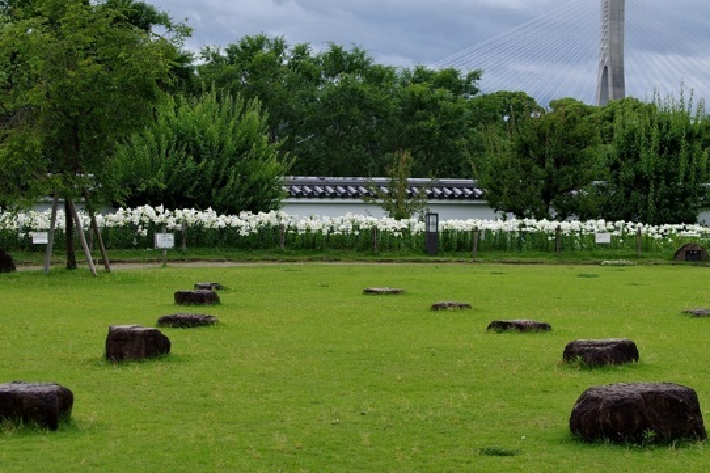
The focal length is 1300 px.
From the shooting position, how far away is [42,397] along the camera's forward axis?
8.55 meters

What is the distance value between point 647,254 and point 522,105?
775 centimetres

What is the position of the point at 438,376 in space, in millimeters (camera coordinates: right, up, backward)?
(709, -1190, -11097)

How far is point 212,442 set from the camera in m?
8.38

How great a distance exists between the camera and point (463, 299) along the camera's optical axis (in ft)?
64.1

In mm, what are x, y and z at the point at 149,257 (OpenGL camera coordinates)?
(-4636, -467, -29573)

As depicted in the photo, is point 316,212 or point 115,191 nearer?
point 115,191

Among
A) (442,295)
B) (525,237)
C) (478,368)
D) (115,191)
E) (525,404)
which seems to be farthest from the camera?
(525,237)

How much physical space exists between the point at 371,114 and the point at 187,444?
42.9 metres

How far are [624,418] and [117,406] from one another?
3708mm

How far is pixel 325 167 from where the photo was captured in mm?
50353

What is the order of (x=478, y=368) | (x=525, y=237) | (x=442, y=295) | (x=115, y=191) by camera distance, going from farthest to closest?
(x=525, y=237) > (x=115, y=191) > (x=442, y=295) > (x=478, y=368)

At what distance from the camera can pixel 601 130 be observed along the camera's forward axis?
129 feet

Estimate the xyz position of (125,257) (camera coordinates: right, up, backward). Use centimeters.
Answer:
(-516, -46, -2938)

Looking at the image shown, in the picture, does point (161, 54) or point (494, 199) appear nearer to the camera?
point (161, 54)

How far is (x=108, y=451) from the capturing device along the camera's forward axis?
807 cm

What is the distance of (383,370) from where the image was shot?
37.7ft

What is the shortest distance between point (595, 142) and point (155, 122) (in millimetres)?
15382

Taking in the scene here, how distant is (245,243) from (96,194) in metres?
7.72

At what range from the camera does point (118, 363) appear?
11.7 metres

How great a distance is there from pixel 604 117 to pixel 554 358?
107ft

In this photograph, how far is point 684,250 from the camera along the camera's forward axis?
30.9 meters
